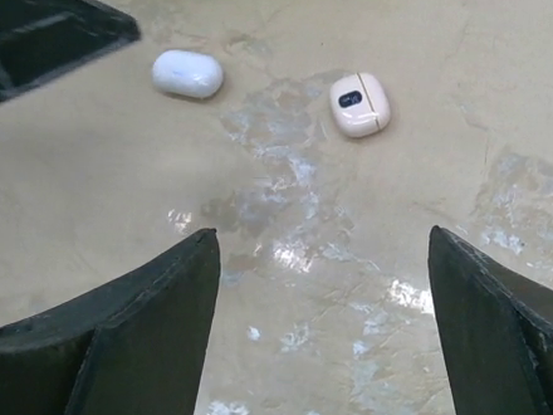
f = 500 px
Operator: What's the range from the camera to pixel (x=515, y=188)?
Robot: The camera is separated from pixel (x=515, y=188) by 349 mm.
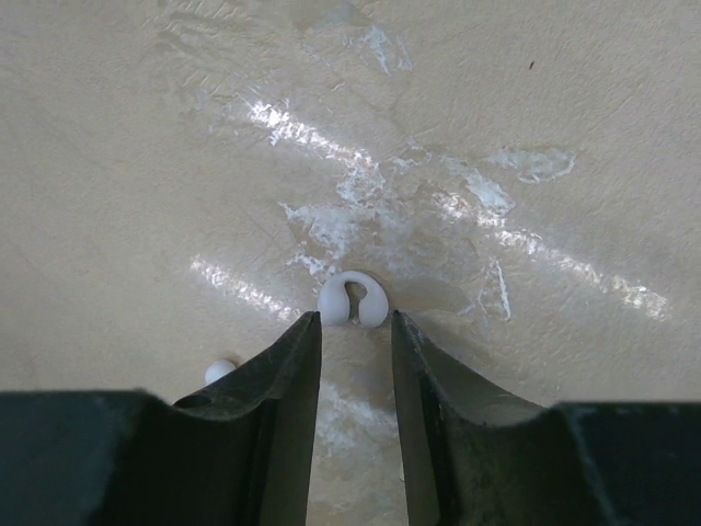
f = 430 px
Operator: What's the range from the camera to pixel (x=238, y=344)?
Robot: The camera is separated from pixel (x=238, y=344) by 192 mm.
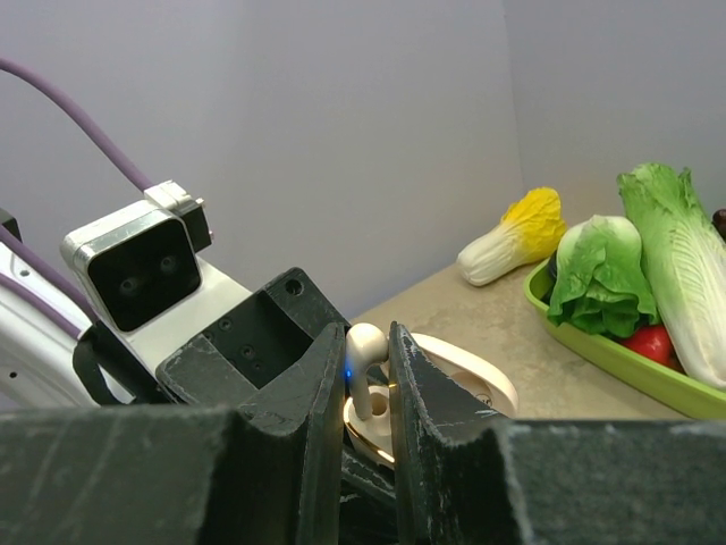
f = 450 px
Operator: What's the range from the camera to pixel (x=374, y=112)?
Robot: The camera is separated from pixel (x=374, y=112) by 744 mm.
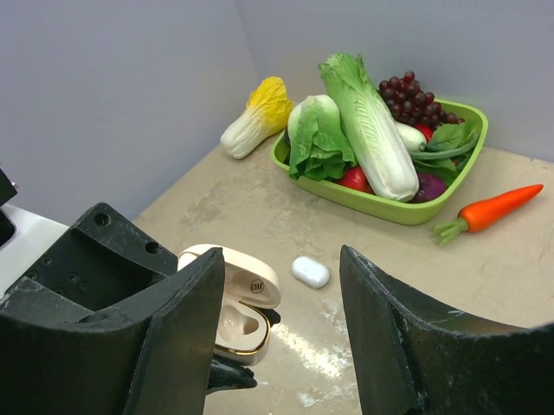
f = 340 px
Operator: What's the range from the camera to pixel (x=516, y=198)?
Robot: The camera is separated from pixel (x=516, y=198) by 528 mm.
